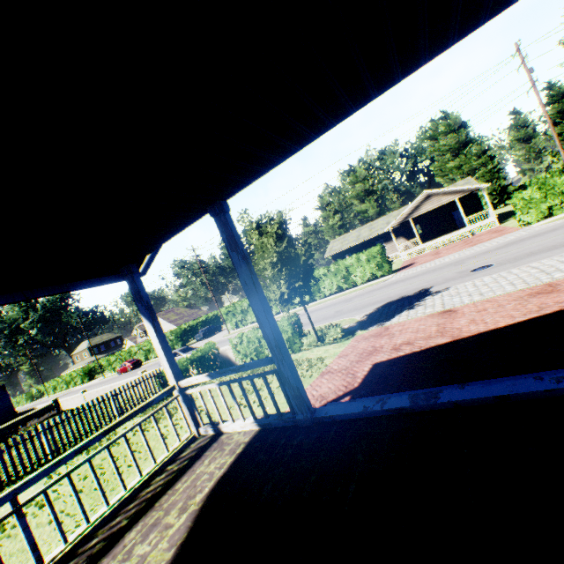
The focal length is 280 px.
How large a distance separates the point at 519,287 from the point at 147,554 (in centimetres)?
1257

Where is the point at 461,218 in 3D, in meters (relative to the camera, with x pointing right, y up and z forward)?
(22.71, 8.09, 35.72)

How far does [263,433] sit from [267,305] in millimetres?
2036

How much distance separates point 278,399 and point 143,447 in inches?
148

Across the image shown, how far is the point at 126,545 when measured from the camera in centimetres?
320

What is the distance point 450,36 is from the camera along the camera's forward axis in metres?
2.53

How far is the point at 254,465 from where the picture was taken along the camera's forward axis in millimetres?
3680

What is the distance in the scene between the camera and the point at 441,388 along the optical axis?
12.0ft

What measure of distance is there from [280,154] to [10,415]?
39.8 meters

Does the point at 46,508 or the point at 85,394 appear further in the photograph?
the point at 85,394

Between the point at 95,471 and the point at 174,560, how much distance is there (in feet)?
6.54

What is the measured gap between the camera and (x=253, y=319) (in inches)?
1387

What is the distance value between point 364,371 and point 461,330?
310 centimetres

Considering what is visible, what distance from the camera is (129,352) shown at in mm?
49719

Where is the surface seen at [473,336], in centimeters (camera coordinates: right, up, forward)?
(489, -138, 720)

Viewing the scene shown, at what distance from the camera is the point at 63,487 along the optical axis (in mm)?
6445

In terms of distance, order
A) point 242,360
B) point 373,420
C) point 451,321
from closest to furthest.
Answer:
point 373,420, point 451,321, point 242,360

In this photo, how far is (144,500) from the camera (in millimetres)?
3943

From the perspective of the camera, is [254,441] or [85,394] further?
[85,394]

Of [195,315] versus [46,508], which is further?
[195,315]

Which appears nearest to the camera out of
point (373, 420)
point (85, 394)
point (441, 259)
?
point (373, 420)

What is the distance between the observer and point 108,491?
20.1 ft

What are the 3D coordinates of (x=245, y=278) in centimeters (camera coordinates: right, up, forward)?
(-53, 4, 411)
